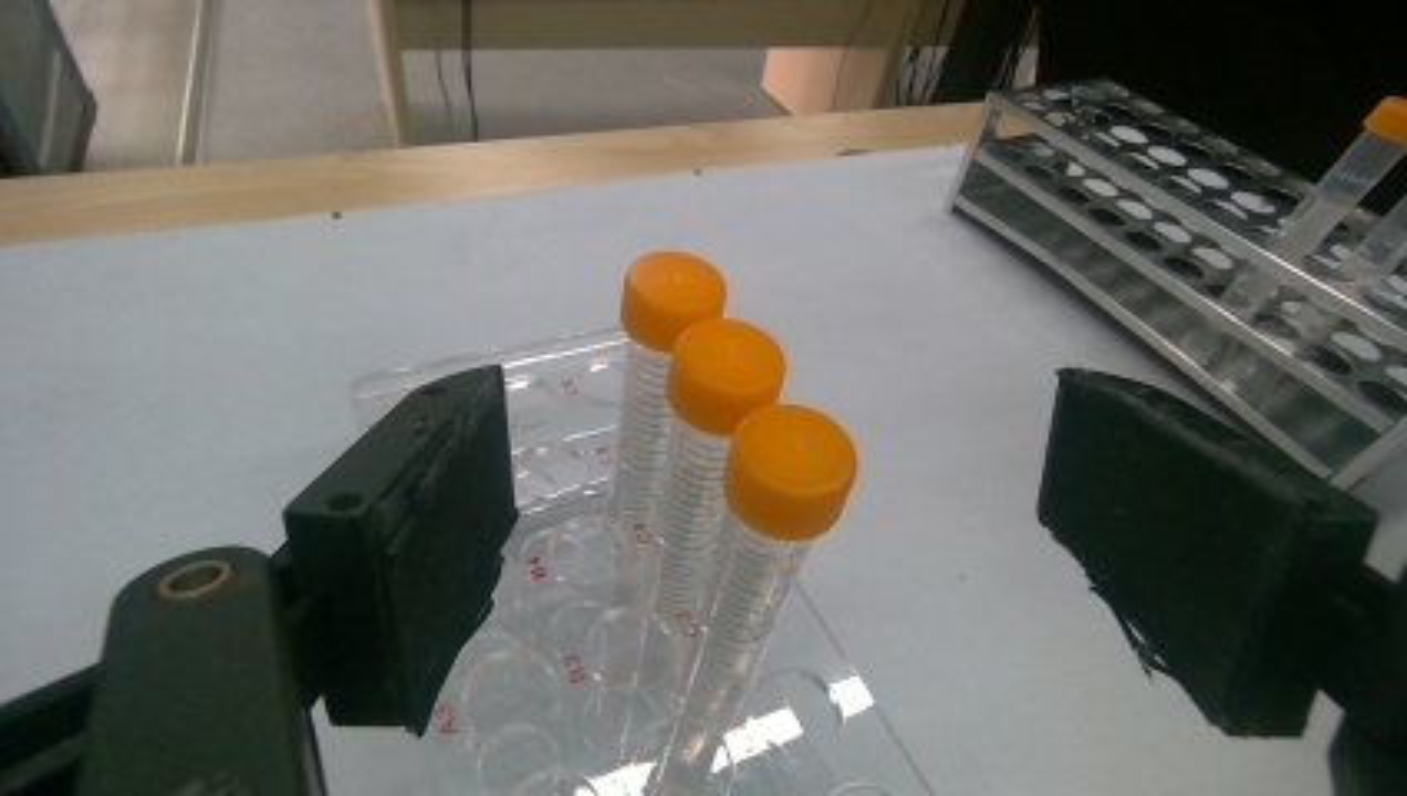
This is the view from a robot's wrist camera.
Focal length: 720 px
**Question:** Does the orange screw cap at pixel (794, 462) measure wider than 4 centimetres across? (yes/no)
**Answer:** no

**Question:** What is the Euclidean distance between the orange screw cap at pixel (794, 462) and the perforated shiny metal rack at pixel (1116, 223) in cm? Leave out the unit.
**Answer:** 33.8

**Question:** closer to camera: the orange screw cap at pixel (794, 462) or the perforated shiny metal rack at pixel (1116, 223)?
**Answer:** orange screw cap

